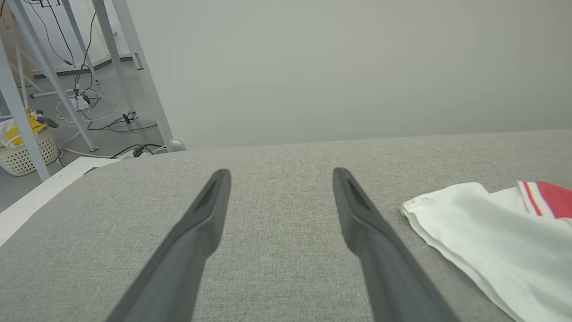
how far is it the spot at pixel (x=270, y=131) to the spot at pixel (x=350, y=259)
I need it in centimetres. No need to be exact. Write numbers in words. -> forty-four centimetres
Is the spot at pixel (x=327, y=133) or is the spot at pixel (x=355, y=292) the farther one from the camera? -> the spot at pixel (x=327, y=133)
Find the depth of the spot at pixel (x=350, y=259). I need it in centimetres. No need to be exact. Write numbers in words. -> nineteen centimetres
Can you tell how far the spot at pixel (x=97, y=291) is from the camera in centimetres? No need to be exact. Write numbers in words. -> eighteen centimetres
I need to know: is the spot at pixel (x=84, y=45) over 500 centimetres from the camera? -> no
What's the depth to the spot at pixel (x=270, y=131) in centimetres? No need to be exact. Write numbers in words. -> sixty centimetres
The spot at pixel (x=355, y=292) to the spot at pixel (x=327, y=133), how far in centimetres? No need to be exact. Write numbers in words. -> forty-five centimetres
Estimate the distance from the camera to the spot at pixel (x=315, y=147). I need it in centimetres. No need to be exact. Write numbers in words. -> thirty-four centimetres
